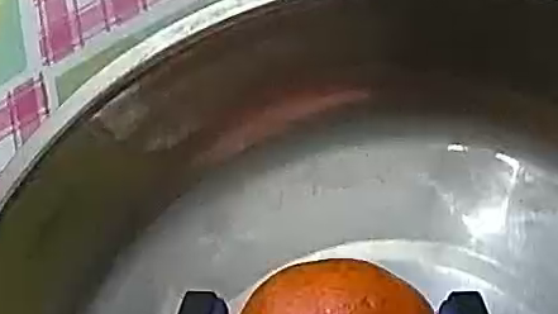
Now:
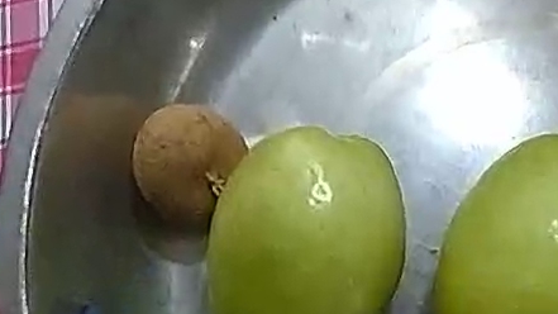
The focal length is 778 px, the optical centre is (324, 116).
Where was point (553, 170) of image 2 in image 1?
out of view
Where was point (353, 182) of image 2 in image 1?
out of view
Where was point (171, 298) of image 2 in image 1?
out of view
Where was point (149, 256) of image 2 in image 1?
out of view
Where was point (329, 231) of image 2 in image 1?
out of view
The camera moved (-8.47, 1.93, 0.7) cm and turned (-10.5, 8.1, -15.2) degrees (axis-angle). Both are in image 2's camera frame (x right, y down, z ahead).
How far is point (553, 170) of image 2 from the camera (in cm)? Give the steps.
Same point in image 1: out of view, so can't triangulate
Depth ≈ 14.1 cm
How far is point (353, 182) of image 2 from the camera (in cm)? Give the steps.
Same point in image 1: out of view, so can't triangulate
Depth ≈ 14.5 cm
